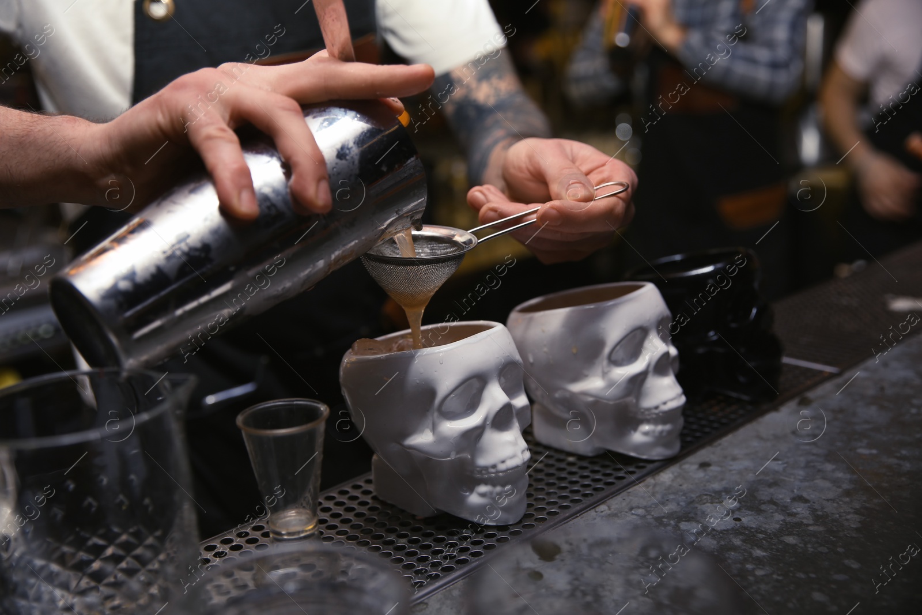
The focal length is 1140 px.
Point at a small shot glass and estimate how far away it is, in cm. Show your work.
Position in the image: (287, 460)
Edge pixels: (281, 399), (294, 538)
Size in the image = sqrt((294 - 281)^2 + (538 - 399)^2) = 140 px
Actual size ≈ 7.4 cm
Depth = focal length * actual size / size in the image = 1140 * 7.4 / 140 = 60.3 cm
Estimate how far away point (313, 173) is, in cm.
53.9
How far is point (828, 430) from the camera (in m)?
0.721
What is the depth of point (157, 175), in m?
0.588
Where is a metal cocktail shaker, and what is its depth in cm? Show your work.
Position in the image: (233, 256)
Edge pixels: (69, 334), (415, 148)
Size in the image = sqrt((415 - 69)^2 + (334 - 148)^2) = 393 px
Actual size ≈ 18.6 cm
Depth = focal length * actual size / size in the image = 1140 * 18.6 / 393 = 54.0 cm
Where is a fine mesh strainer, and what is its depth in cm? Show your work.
Position in the image: (437, 255)
Edge pixels: (374, 279), (625, 181)
Size in the image = sqrt((625 - 374)^2 + (279 - 181)^2) = 269 px
Actual size ≈ 15.4 cm
Depth = focal length * actual size / size in the image = 1140 * 15.4 / 269 = 65.3 cm
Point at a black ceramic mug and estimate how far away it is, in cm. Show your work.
Position in the image: (717, 323)
Edge pixels: (684, 255), (756, 400)
Size in the image = sqrt((756 - 684)^2 + (400 - 255)^2) = 162 px
Actual size ≈ 10.9 cm
Depth = focal length * actual size / size in the image = 1140 * 10.9 / 162 = 76.7 cm
